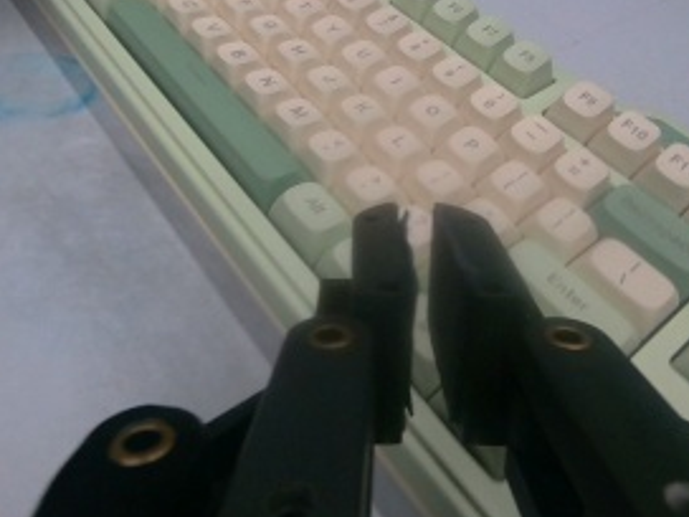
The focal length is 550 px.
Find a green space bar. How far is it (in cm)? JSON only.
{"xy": [259, 160], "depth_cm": 16.3}
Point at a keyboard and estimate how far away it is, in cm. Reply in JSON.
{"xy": [322, 89], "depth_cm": 18.5}
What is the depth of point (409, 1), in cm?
22.1
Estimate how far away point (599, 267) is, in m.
0.149
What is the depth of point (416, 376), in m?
0.120
